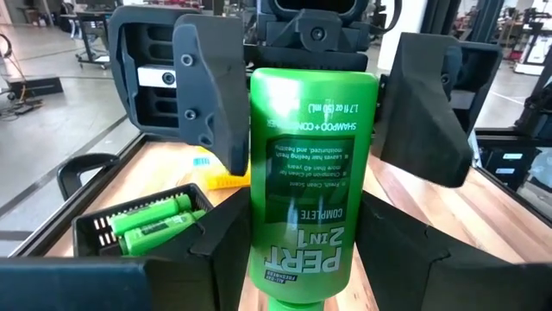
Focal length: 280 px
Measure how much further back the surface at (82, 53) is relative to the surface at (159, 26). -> 507.7 cm
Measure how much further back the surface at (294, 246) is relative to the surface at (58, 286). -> 5.3 cm
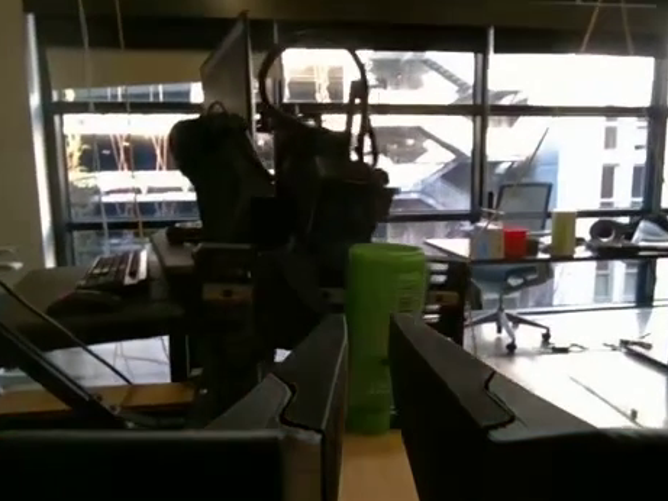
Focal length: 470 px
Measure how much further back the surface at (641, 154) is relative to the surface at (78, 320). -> 299.1 cm
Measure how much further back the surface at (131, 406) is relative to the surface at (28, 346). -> 10.4 cm
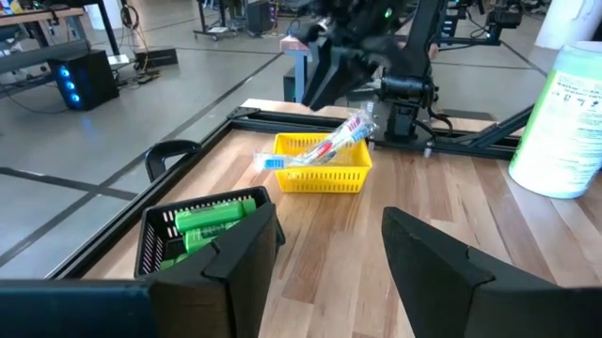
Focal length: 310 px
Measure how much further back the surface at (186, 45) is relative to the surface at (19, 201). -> 331.3 cm
